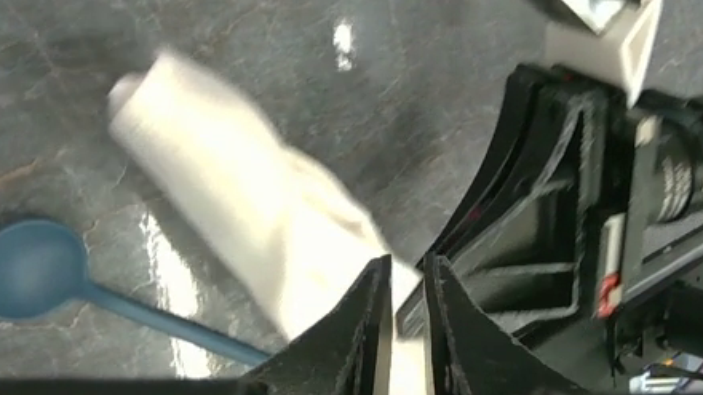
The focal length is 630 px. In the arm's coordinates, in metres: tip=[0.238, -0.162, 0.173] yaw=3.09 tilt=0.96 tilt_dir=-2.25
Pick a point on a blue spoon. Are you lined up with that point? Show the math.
Blue spoon: at (29, 266)
Going straight down, the gripper lands at: (240, 211)
Gap right in the image ≈ -0.057 m
Gap up in the image ≈ -0.023 m
Image right, in the arm's axes = (cos(yaw), sin(yaw)) = (cos(3.09), sin(3.09)) = (-0.999, 0.052)
Image up, in the arm's axes = (-sin(yaw), cos(yaw)) = (-0.052, -0.999)
Move = gap right × image right + gap up × image up = -0.057 × (-0.999, 0.052) + (-0.023) × (-0.052, -0.999) = (0.058, 0.020) m
Target = tip + move = (0.238, -0.162) + (0.058, 0.020) = (0.296, -0.142) m
Length of the move = √(0.058² + 0.020²) = 0.061 m
Lined up (within 0.02 m)? 0.061 ≥ 0.02, so no
